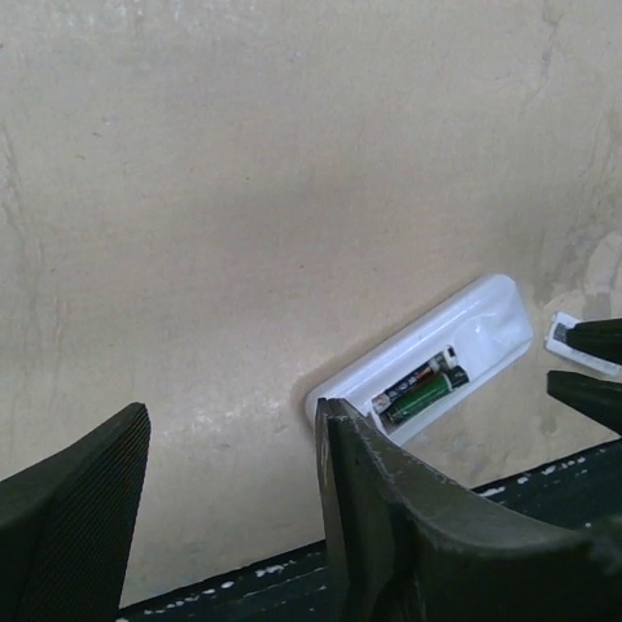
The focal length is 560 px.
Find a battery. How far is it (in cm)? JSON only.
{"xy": [452, 376], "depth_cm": 27.3}
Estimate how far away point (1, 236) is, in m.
0.221
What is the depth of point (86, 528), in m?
0.084
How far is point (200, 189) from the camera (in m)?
0.247
